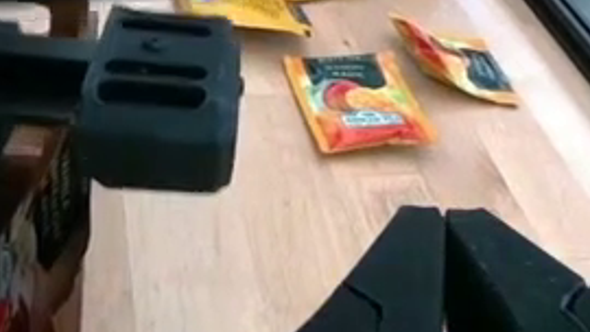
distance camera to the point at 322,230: 30.8 centimeters
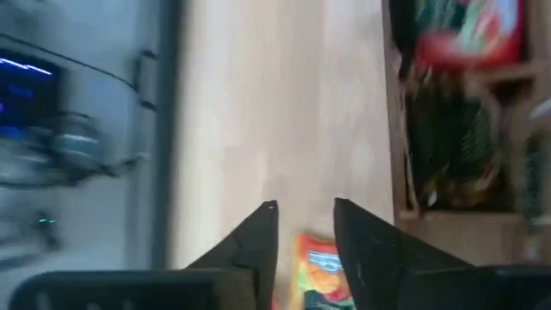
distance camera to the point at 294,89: 24.4 centimeters
